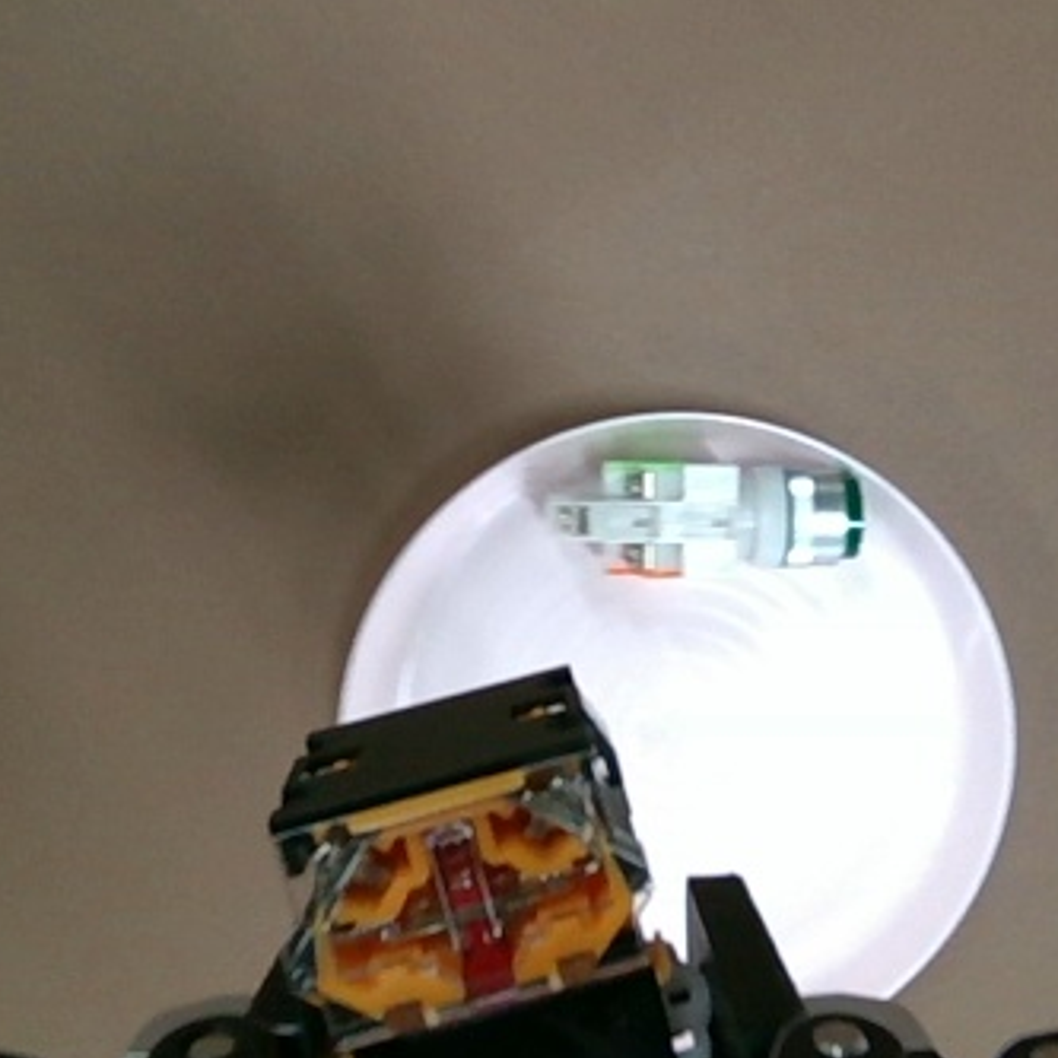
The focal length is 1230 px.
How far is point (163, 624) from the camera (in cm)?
34.6
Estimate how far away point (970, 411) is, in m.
0.350
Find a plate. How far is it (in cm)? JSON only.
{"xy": [805, 719], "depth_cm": 35.0}
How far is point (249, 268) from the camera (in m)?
0.341
